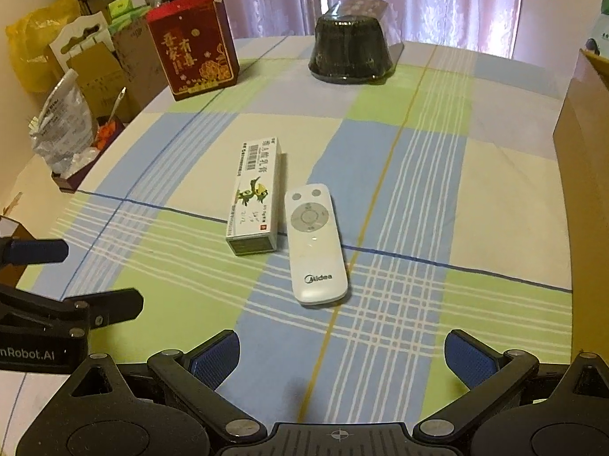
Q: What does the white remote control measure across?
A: The real-world width of the white remote control is close to 4.0 cm.
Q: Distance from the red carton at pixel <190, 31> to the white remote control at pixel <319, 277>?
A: The distance of the white remote control at pixel <319, 277> from the red carton at pixel <190, 31> is about 39.9 cm.
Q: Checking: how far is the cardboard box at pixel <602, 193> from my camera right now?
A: The range from the camera to the cardboard box at pixel <602, 193> is 19.2 cm.
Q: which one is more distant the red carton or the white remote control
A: Comparing the red carton with the white remote control, the object at greater depth is the red carton.
